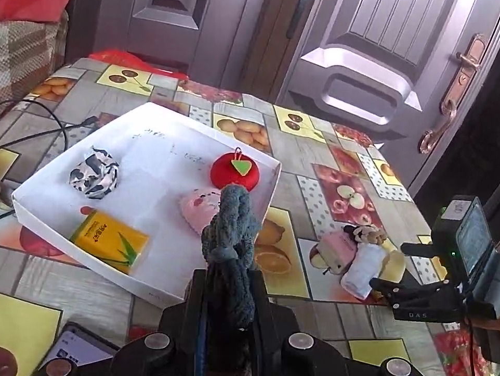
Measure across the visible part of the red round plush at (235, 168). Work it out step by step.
True size ≈ 6.8 cm
Edge pixels: (212, 167), (259, 170)
Apparent size = √((259 − 212)² + (170 − 167)²) = 47 px
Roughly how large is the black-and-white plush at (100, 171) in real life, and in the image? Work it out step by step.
True size ≈ 5.7 cm
Edge pixels: (80, 192), (113, 158)
Apparent size = √((113 − 80)² + (192 − 158)²) = 47 px
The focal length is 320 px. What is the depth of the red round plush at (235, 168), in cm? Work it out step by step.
Distance = focal length × true size / apparent size = 320 × 6.8 / 47 = 46.3 cm
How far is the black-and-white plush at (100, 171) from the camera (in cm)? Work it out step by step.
Distance = focal length × true size / apparent size = 320 × 5.7 / 47 = 38.8 cm
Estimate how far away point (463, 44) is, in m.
0.81
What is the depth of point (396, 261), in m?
0.37
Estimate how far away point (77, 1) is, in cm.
66.7
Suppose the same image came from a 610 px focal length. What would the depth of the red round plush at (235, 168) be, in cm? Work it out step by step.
Distance = focal length × true size / apparent size = 610 × 6.8 / 47 = 88.3 cm
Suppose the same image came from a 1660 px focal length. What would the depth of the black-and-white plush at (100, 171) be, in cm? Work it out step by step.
Distance = focal length × true size / apparent size = 1660 × 5.7 / 47 = 201.3 cm
